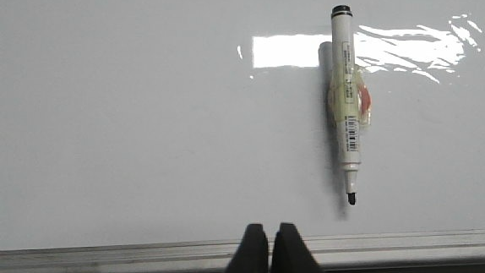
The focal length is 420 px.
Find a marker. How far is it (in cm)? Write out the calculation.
Position in the image: (346, 80)
Opposite edges: (345, 180), (350, 12)
Size in the image = sqrt((350 - 345)**2 + (180 - 12)**2) = 168 px
Real size ~ 11.8 cm
Depth = focal length * real size / size in the image = 420 * 11.8 / 168 = 29.5 cm
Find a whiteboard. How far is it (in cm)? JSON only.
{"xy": [164, 82], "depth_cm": 30.3}
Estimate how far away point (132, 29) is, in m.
0.311
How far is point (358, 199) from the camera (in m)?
0.291
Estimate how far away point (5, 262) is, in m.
0.265
